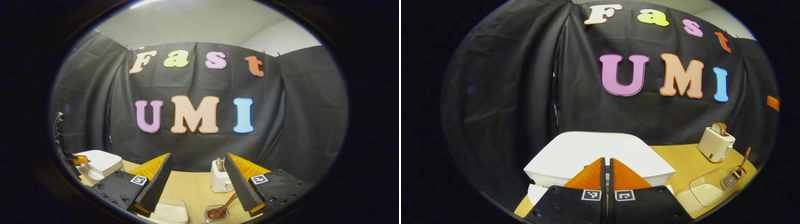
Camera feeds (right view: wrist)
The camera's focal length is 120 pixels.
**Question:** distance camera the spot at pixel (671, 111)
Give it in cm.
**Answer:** 67.2

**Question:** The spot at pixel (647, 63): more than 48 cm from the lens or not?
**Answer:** yes

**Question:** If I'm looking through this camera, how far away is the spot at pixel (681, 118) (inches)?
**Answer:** 26.1

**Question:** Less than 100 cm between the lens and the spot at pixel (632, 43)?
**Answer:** yes

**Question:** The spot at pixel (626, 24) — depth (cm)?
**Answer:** 59.3

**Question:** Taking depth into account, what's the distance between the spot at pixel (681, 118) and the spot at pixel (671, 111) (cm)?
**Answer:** 10.7

